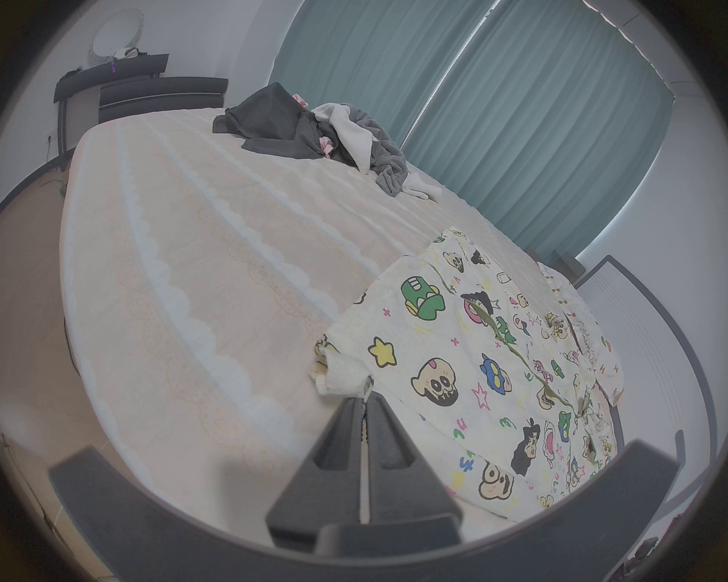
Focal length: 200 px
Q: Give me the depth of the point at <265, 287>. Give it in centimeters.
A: 12.7 centimeters.
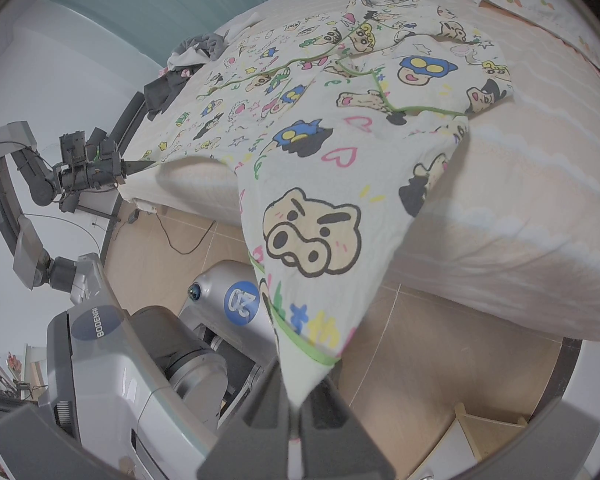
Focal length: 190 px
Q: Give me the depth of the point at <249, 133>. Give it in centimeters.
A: 18.4 centimeters.
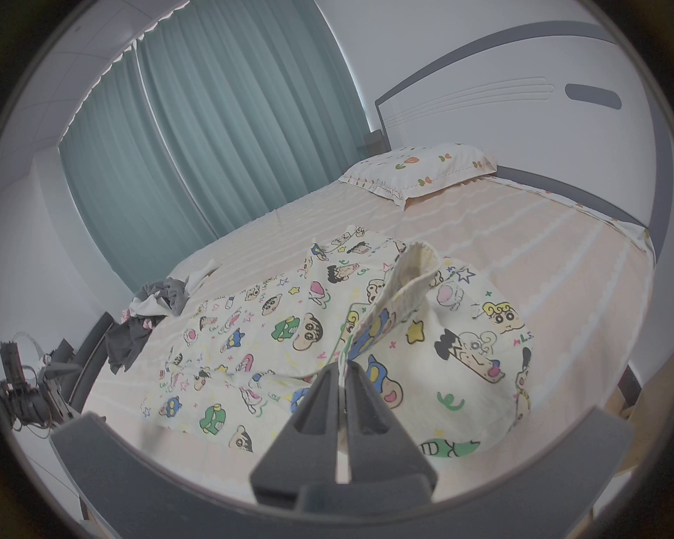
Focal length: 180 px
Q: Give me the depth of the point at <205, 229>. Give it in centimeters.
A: 143.8 centimeters.
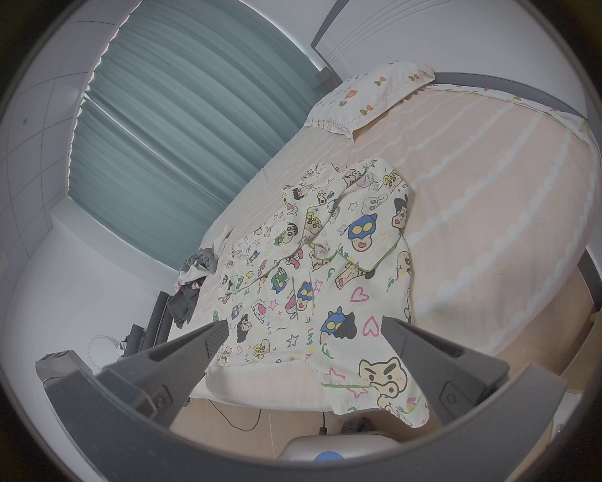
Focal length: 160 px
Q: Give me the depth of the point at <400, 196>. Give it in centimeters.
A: 19.7 centimeters.
